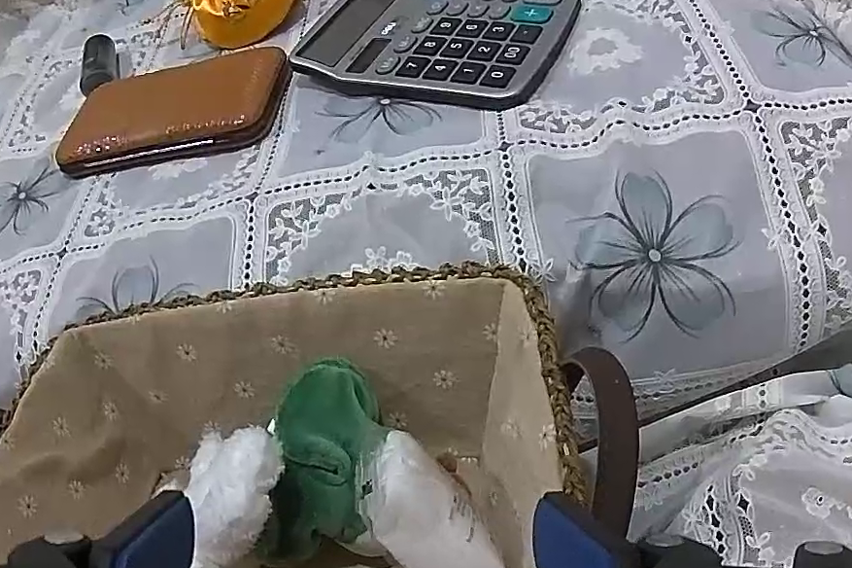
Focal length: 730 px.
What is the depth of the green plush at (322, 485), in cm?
30.2
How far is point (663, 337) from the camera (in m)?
0.28
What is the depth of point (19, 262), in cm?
39.7
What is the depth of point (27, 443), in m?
0.30
